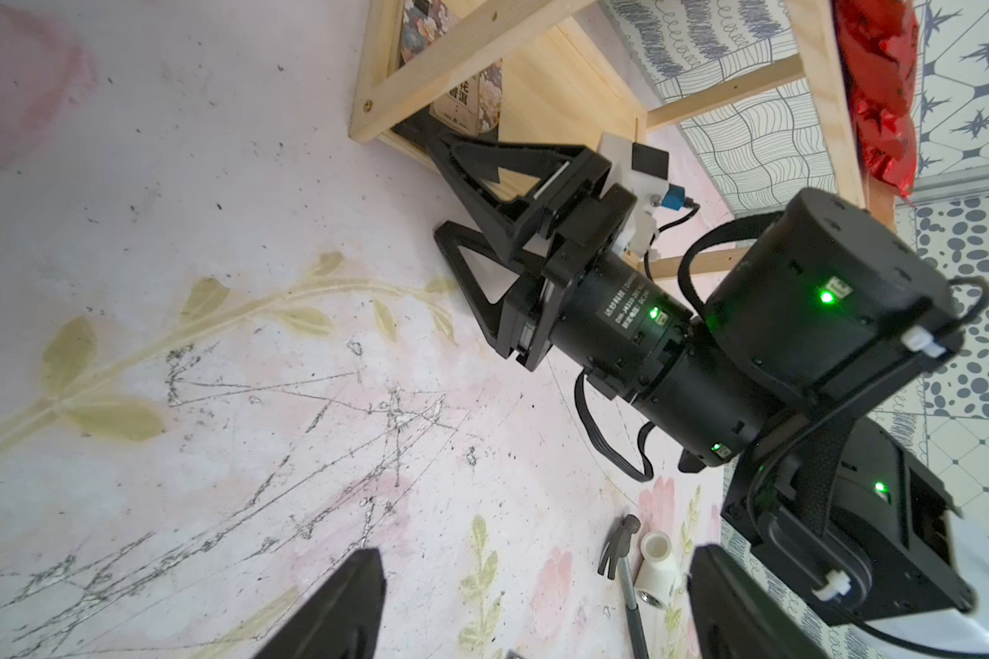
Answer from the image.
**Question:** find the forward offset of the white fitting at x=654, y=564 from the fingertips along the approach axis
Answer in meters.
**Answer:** The axial distance from the jaws to the white fitting at x=654, y=564 is 0.237 meters.

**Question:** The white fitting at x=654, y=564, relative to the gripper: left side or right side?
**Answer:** For alignment with the white fitting at x=654, y=564, the direction of travel is right.

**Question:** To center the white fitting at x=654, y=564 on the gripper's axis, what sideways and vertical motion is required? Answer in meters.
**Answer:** The sideways and vertical offset from the gripper's axis to the white fitting at x=654, y=564 is 0.126 meters right and 0.325 meters down.

